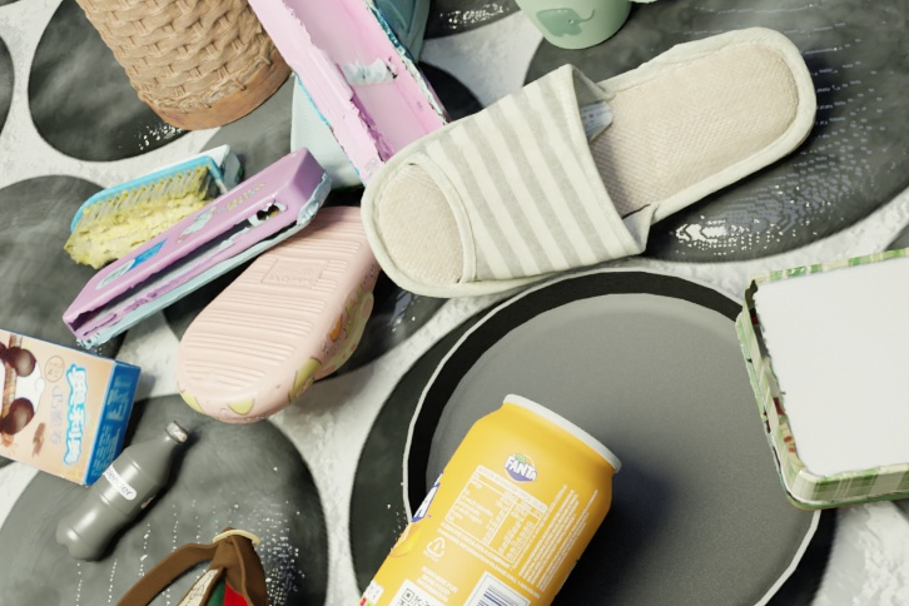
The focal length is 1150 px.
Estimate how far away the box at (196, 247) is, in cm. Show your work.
Edge pixels: (70, 329), (326, 173)
Actual size across the line of sight ≈ 20.6 cm
Size in the image = √((326 − 70)² + (329 − 173)²) = 300 px
Distance = focal length × actual size ÷ size in the image = 1150 × 20.6 ÷ 300 = 79.0 cm
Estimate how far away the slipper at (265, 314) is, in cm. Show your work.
Edge pixels: (183, 400), (375, 257)
Actual size across the line of sight ≈ 15.4 cm
Size in the image = √((375 − 183)² + (400 − 257)²) = 239 px
Distance = focal length × actual size ÷ size in the image = 1150 × 15.4 ÷ 239 = 74.1 cm
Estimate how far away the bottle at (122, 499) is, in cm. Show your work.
Edge pixels: (183, 427), (67, 552)
Actual size across the line of sight ≈ 11.3 cm
Size in the image = √((183 − 67)² + (552 − 427)²) = 171 px
Distance = focal length × actual size ÷ size in the image = 1150 × 11.3 ÷ 171 = 76.0 cm
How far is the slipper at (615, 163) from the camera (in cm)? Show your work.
Edge pixels: (362, 224), (815, 100)
Actual size across the line of sight ≈ 27.0 cm
Size in the image = √((815 − 362)² + (224 − 100)²) = 470 px
Distance = focal length × actual size ÷ size in the image = 1150 × 27.0 ÷ 470 = 66.1 cm
